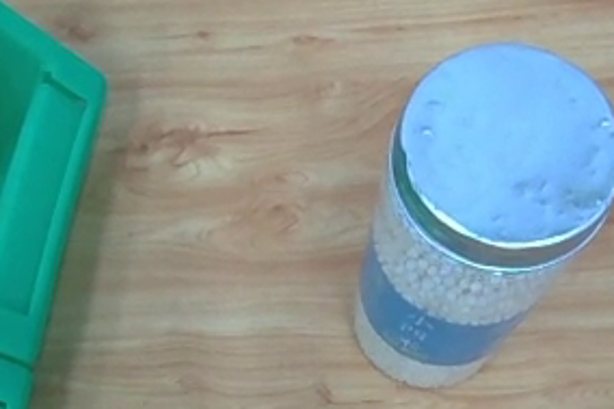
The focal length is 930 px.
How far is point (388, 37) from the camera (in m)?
0.409
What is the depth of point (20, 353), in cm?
33.2
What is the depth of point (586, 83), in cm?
23.4
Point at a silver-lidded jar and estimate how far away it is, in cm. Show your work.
Pixel: (506, 148)
Edges: (388, 175), (570, 261)
Size in the image = √((570 - 388)² + (261 - 175)²) = 201 px
Actual size ≈ 5.1 cm
Distance from the camera = focal length × actual size / size in the image = 930 × 5.1 / 201 = 23.6 cm
